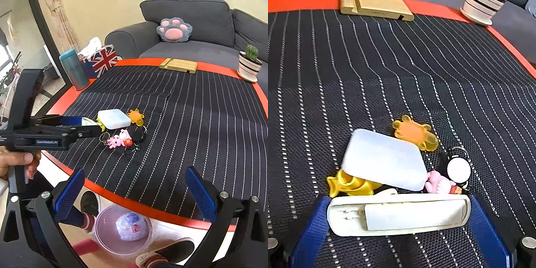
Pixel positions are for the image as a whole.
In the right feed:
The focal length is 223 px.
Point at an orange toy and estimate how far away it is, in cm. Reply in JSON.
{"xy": [415, 134], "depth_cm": 19.2}
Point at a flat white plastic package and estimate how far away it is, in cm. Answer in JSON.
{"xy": [398, 215], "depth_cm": 10.7}
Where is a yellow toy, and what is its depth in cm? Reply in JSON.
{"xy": [350, 183], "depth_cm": 13.6}
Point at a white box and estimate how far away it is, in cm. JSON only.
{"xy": [383, 159], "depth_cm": 14.5}
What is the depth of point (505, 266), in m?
0.065
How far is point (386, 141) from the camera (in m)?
0.172
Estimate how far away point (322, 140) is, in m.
0.177
